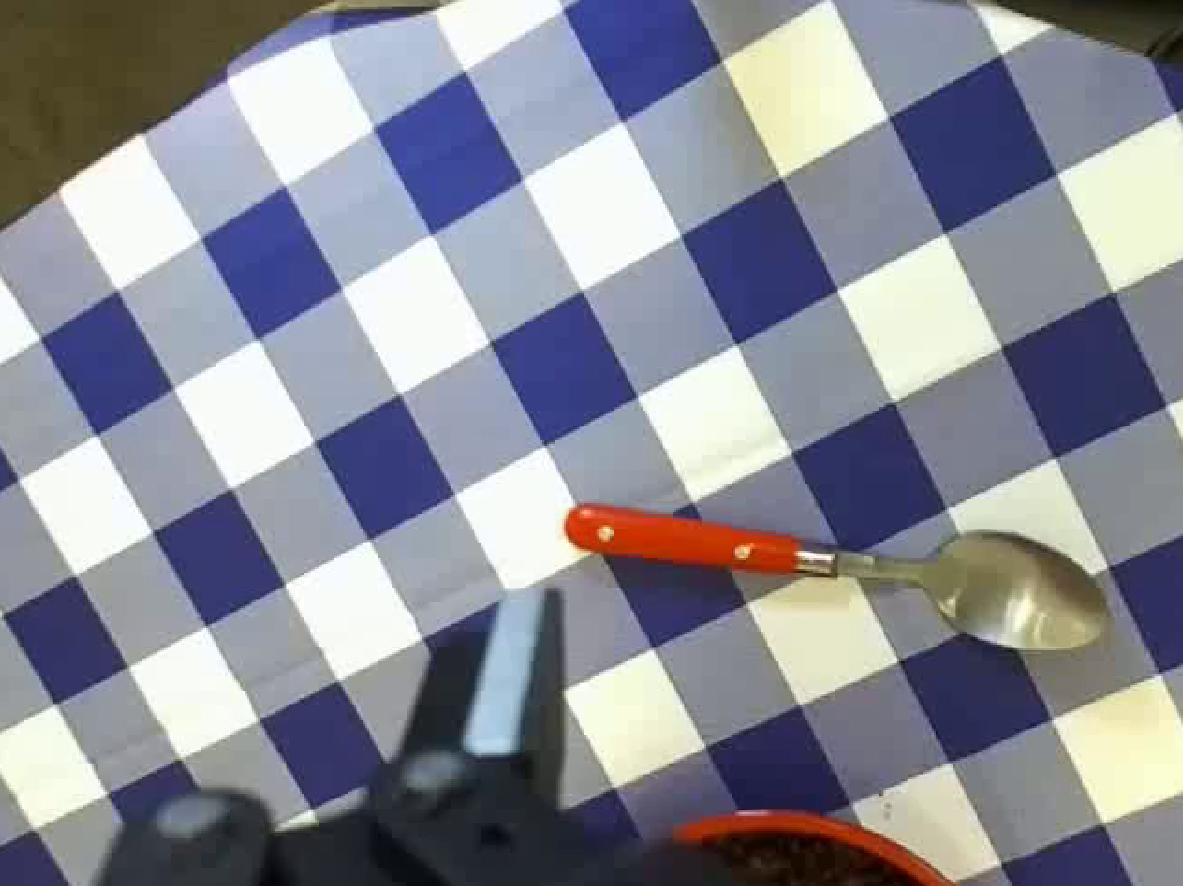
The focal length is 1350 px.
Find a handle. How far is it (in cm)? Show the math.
Pixel: (620, 533)
Opposite edges: (565, 526), (798, 552)
Apparent size = sqrt((798 - 565)^2 + (552 - 526)^2) = 234 px
Real size ≈ 8.5 cm
Depth = focal length * real size / apparent size = 1350 * 8.5 / 234 = 49.0 cm
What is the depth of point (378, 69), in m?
0.481
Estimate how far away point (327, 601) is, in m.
0.529
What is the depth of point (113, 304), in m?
0.518
